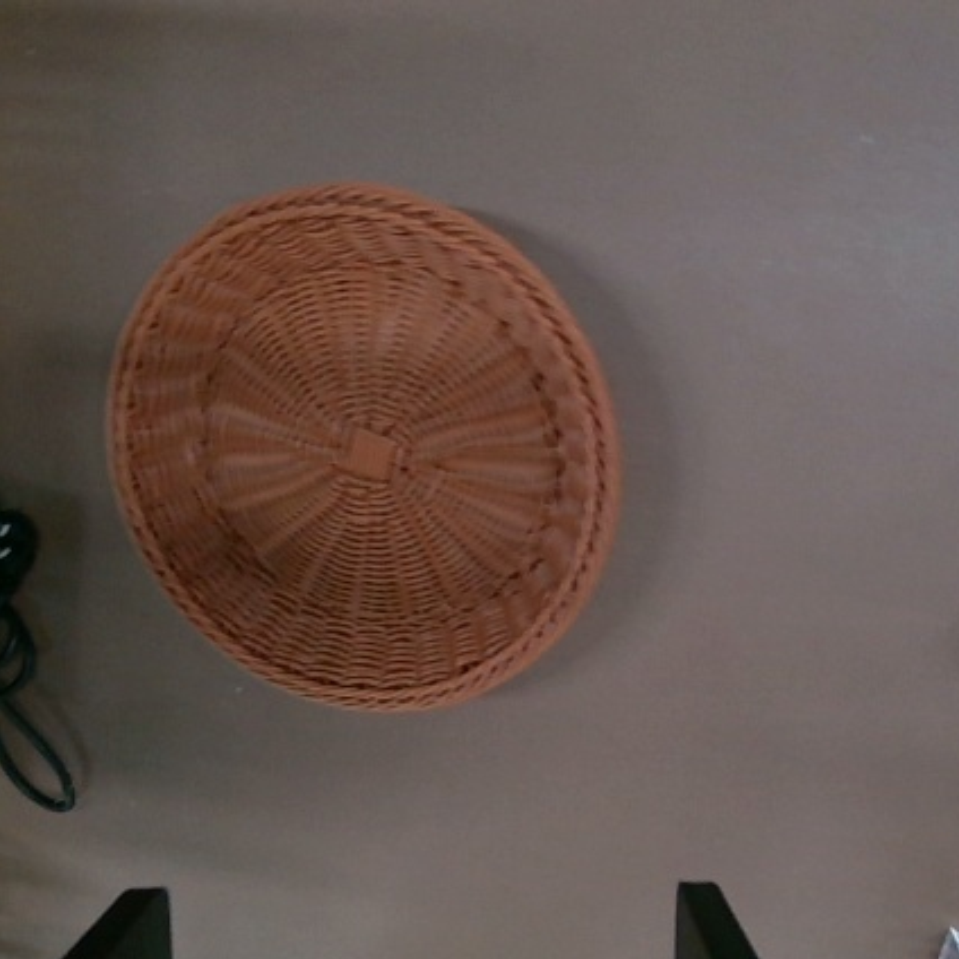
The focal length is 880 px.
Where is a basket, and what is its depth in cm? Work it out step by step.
Location: (367, 469)
Edge pixels: (364, 186), (364, 706)
Size in the image = 706 - 186 = 520 px
Physical size ≈ 28.9 cm
Depth = focal length × physical size / size in the image = 880 × 28.9 / 520 = 48.9 cm
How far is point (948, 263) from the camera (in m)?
0.459
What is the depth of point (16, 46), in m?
0.492
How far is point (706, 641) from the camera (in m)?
0.540
